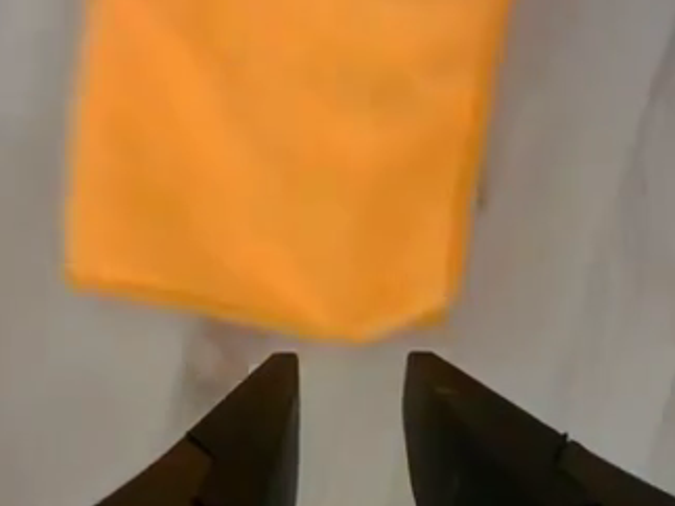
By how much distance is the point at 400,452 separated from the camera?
25.7 centimetres

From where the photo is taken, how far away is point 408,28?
245 mm

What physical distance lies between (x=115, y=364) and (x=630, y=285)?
196 mm

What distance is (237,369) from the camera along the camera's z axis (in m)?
0.248

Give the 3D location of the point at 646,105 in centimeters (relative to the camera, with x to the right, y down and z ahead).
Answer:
(11.4, -5.4, 26.1)

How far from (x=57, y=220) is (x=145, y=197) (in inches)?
1.31

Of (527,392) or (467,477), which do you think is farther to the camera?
(527,392)

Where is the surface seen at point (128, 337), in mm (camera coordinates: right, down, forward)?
(-77, 31, 243)

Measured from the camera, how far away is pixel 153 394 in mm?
245

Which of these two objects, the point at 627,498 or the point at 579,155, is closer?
the point at 627,498

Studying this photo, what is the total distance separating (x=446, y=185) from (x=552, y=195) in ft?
0.137

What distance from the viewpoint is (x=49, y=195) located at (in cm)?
23.7

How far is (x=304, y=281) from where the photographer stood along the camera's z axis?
0.247 metres

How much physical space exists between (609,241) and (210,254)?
0.149 meters

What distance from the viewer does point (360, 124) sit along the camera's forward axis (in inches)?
9.57

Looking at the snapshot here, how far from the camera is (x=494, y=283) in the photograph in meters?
0.258

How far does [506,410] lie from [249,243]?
0.168 m

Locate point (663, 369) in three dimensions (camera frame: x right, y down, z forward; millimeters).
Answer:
(125, 45, 269)

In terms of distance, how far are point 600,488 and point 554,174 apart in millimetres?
206

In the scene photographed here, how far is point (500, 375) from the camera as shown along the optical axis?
26.1cm
